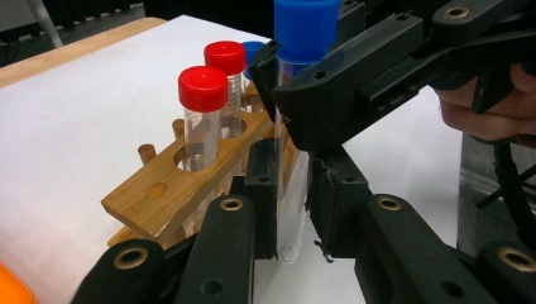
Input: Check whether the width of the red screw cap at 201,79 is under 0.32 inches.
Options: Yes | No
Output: No
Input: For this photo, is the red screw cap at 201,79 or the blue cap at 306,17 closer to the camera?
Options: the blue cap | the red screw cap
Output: the blue cap
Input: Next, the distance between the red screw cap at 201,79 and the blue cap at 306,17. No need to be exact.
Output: 3 inches.
